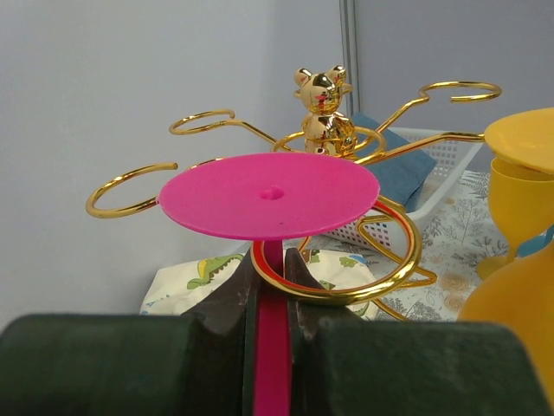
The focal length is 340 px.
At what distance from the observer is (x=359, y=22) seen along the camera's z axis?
0.789 metres

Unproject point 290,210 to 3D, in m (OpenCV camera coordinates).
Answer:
(0.004, -0.001, 0.105)

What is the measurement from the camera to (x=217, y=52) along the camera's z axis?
0.525 metres

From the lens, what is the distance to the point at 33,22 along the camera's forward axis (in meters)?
0.339

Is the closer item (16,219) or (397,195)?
(16,219)

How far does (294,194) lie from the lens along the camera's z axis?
0.380 ft

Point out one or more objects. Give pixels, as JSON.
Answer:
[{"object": "upside-down pink wine glass", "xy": [270, 194]}, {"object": "gold wire rack", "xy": [322, 105]}]

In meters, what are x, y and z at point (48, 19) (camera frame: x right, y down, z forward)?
(-0.242, -0.202, 0.348)

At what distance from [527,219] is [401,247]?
0.535ft

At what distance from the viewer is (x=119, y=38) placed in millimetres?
407

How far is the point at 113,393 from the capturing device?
0.030 m

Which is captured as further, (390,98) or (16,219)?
(390,98)

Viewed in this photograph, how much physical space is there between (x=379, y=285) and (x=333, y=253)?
42.6 centimetres

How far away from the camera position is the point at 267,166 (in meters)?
0.141

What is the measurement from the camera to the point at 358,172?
12.8cm

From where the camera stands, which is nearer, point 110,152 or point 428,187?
point 110,152

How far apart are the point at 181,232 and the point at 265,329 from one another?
47.5cm

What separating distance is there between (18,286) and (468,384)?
46.8cm
